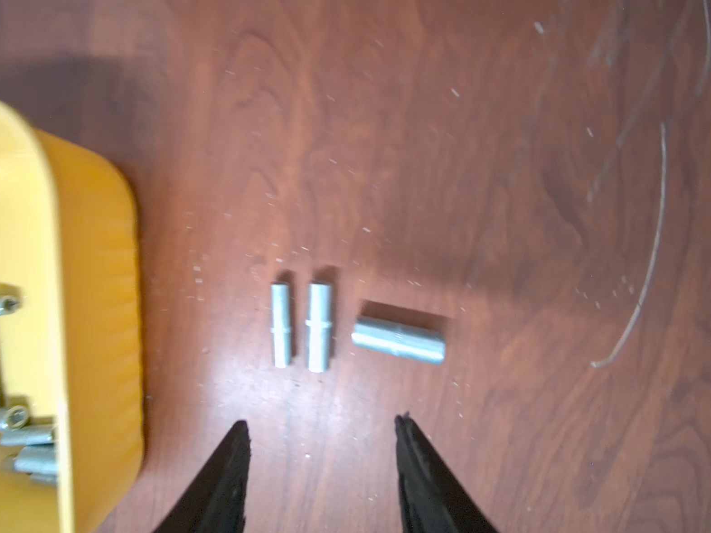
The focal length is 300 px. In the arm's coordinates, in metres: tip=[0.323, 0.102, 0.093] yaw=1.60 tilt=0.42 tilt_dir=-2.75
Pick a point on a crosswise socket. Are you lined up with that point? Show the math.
Crosswise socket: at (397, 339)
Where the gripper would land: (354, 348)
Error right in the picture ≈ 0.024 m
Error up in the picture ≈ 0.010 m
Picture right, in the arm's axes = (cos(yaw), sin(yaw)) = (cos(1.60), sin(1.60)) = (-0.029, 1.000)
Picture up, in the arm's axes = (-sin(yaw), cos(yaw)) = (-1.000, -0.029)
Move = error right * picture right + error up * picture up = 0.024 * (-0.029, 1.000) + 0.010 * (-1.000, -0.029) = (-0.011, 0.024) m
Goal = tip + move = (0.323, 0.102) + (-0.011, 0.024) = (0.312, 0.126) m
Length of the move = sqrt((-0.011)^2 + 0.024^2) = 0.026 m
Lined up (within 0.02 m)? 0.026 >= 0.02, so no
